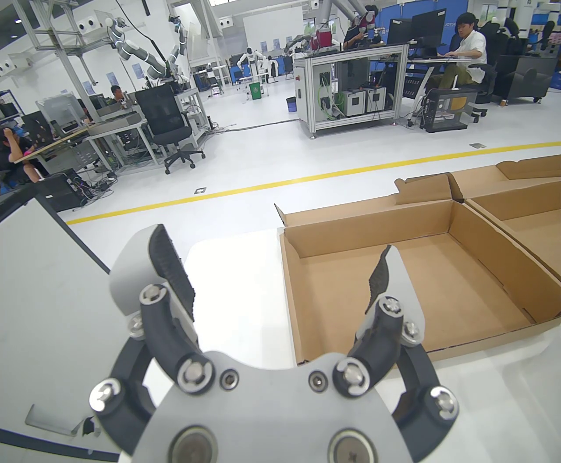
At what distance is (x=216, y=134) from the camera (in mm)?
3909

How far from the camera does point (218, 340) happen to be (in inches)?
12.59

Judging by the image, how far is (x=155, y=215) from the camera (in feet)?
6.704

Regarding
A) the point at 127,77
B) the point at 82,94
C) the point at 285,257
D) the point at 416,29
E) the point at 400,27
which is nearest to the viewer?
the point at 285,257

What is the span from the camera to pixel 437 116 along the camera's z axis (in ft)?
7.869

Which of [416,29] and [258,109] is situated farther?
[258,109]

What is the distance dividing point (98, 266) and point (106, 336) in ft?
0.569

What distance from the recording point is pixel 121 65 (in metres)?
3.468

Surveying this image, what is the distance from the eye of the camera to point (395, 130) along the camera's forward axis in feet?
8.663

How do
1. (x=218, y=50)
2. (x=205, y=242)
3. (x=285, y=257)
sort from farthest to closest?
(x=218, y=50) → (x=205, y=242) → (x=285, y=257)

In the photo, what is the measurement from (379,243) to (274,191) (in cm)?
169.6

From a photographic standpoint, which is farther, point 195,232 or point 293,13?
point 293,13

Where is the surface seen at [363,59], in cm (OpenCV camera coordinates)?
(124.2, -243.2, 276.6)

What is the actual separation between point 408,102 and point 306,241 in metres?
3.800

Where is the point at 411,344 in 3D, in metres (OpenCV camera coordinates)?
(0.051, 0.041, 0.075)

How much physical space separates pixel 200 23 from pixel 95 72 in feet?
8.678

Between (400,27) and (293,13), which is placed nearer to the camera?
(400,27)

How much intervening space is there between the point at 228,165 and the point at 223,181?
46.0cm

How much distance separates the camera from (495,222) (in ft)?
0.971

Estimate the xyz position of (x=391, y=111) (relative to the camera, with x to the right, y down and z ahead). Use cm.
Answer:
(162.1, -169.6, 278.4)

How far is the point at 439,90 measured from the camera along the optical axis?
7.460 feet

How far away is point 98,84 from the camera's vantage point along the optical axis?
3.467m

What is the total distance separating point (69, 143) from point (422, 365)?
431.9 cm
